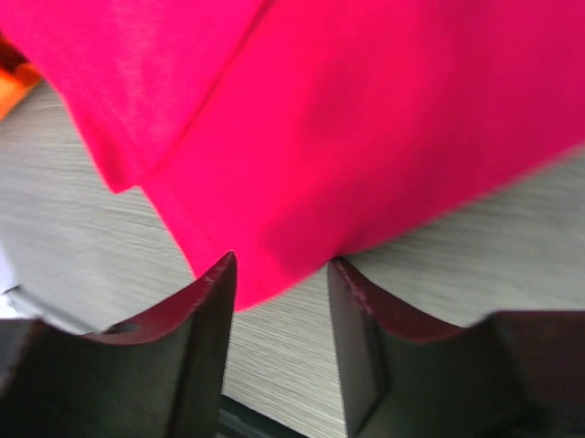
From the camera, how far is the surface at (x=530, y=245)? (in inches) Approximately 4.3 inches
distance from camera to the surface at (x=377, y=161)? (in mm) Approximately 124 millimeters
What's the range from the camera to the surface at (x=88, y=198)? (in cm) Approximately 24.0 centimeters
